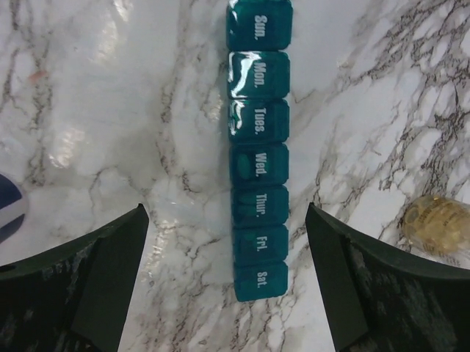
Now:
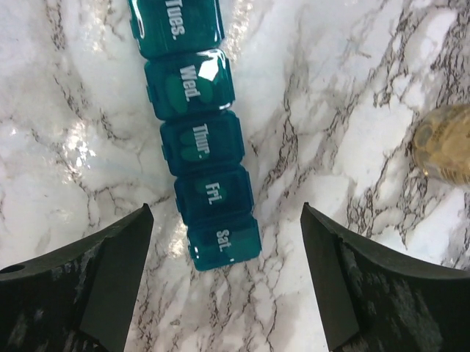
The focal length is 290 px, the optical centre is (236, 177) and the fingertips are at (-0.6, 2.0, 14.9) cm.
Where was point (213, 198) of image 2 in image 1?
[261, 247]
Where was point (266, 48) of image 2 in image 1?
[310, 140]
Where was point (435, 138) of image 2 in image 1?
[421, 220]
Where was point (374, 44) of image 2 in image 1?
[384, 146]
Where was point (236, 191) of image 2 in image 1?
[277, 243]
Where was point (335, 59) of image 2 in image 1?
[356, 154]
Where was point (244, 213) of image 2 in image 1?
[280, 260]
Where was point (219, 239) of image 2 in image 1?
[259, 278]
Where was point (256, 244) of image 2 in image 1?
[284, 285]
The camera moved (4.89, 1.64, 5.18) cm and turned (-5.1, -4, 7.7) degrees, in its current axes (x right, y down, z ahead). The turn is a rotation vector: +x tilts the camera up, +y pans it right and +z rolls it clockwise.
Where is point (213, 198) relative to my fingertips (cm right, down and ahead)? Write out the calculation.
In image 1: (261, 247)
Lens distortion: small
Without the rotation = (261, 247) rotated by (5.1, 4, -7.7) degrees = (288, 216)
Parallax in x = 288 − 213 = 75 px
Pixels from centre = 288 − 236 = 52 px
Depth = (focal length × move right − pixels from centre × move ahead) ÷ parallax = (290 × 4.89 − 52 × 5.18) ÷ 75 = (1418.1 − 269.36) ÷ 75 = 1148.74 ÷ 75 = 15.3 cm
Right of the camera = (x − centre x) × depth ÷ focal length = (213 − 236) × 15.3 ÷ 290 = -1.2 cm
Down from the camera = (y − centre y) × depth ÷ focal length = (198 − 177) × 15.3 ÷ 290 = 1.1 cm
From the fingertips = (right, down, depth) − fingertips = (-1.2, 1.1, 15.3) − (-0.6, 2.0, 14.9) = (-0.6, -0.9, 0.4) cm
Would the fingertips close on that exact spot? maybe
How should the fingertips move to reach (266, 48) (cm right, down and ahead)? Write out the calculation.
In image 1: (310, 140)
Lens distortion: small
Without the rotation = (310, 140) rotated by (5.1, 4, -7.7) degrees = (326, 101)
Parallax in x = 326 − 266 = 60 px
Pixels from centre = 326 − 236 = 90 px
Depth = (focal length × move right − pixels from centre × move ahead) ÷ parallax = (290 × 4.89 − 90 × 5.18) ÷ 60 = (1418.1 − 466.2) ÷ 60 = 951.9 ÷ 60 = 15.9 cm
Right of the camera = (x − centre x) × depth ÷ focal length = (266 − 236) × 15.9 ÷ 290 = 1.6 cm
Down from the camera = (y − centre y) × depth ÷ focal length = (48 − 177) × 15.9 ÷ 290 = -7.1 cm
From the fingertips = (right, down, depth) − fingertips = (1.6, -7.1, 15.9) − (-0.6, 2.0, 14.9) = (2.2, -9.1, 1.0) cm
Would the fingertips close on that exact spot? no
